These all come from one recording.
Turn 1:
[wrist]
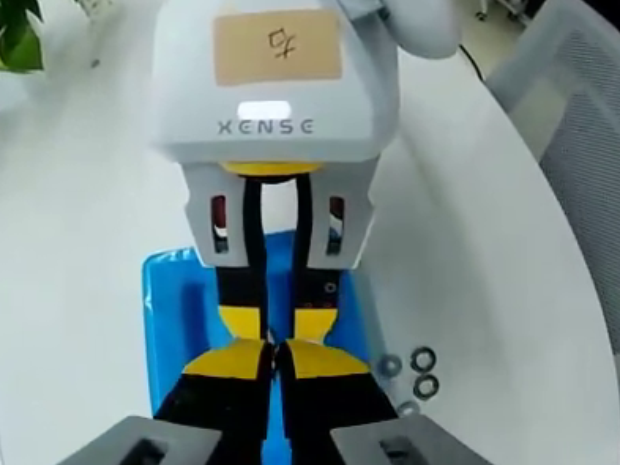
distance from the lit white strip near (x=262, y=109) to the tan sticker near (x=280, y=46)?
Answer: 13 millimeters
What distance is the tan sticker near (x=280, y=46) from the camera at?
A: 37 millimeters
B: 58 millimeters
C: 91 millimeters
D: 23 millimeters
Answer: B
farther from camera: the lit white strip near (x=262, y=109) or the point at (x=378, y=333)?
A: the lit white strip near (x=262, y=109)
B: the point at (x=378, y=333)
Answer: B
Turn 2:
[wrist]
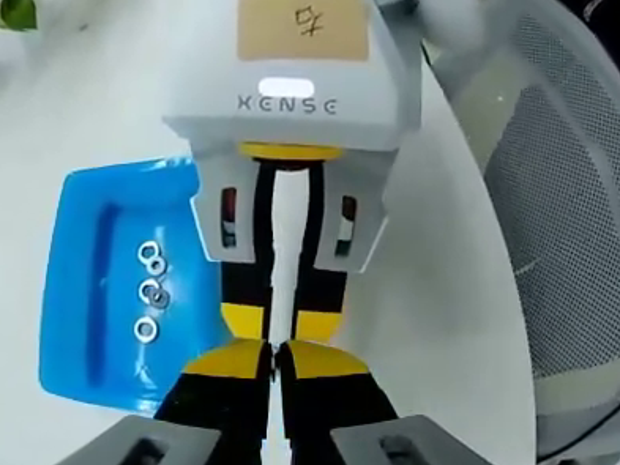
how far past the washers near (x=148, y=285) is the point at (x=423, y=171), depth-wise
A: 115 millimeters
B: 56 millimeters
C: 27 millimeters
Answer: B
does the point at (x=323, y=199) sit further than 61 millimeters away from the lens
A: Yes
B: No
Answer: A
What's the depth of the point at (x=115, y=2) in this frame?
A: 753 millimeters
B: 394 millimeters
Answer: B
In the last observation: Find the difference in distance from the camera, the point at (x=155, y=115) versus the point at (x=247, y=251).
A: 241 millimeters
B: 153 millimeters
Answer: B
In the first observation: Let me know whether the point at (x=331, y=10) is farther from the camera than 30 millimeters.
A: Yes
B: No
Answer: A
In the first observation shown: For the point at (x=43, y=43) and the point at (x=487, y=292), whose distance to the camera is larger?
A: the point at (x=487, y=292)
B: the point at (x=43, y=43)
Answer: B
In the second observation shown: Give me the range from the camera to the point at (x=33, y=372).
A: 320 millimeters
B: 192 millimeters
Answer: B
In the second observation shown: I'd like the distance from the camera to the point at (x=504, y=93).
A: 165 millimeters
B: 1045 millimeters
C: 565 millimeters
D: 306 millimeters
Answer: D
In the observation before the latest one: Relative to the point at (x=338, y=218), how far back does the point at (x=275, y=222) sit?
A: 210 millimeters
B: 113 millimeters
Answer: B
